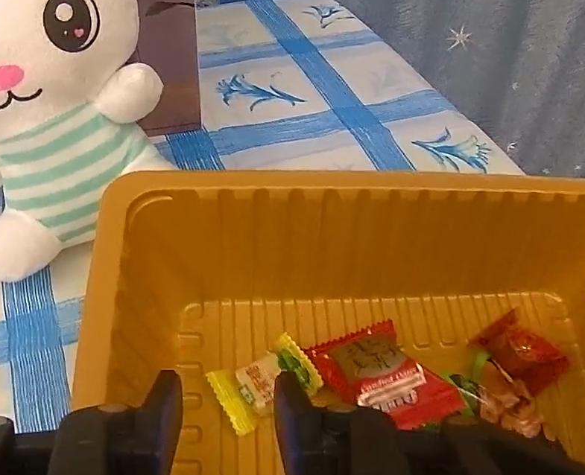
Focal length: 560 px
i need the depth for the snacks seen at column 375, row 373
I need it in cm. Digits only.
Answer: 22
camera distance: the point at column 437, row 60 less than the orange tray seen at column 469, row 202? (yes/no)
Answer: No
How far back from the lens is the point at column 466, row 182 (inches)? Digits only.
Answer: 10
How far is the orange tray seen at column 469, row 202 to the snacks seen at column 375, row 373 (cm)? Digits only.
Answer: 10
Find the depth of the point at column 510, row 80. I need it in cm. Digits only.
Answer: 62
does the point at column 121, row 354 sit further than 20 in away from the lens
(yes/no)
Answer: No
